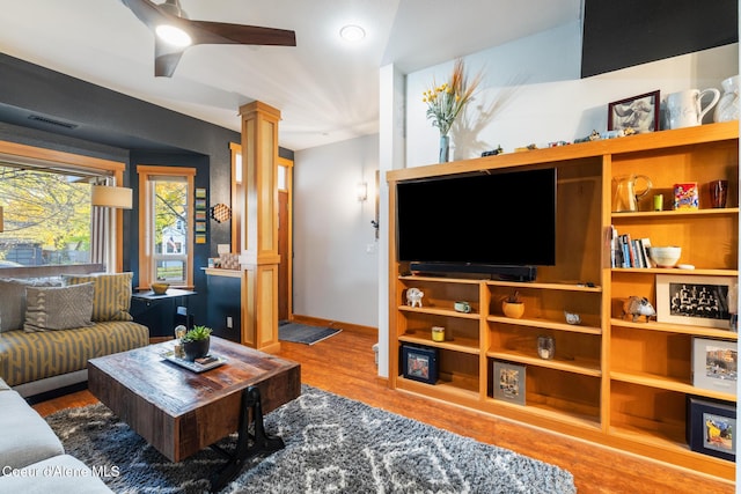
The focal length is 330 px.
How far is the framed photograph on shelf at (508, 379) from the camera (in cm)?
243.0
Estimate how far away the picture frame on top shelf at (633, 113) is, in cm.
209.6
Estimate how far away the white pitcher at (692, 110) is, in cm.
190.3
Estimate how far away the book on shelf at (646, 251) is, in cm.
201.4
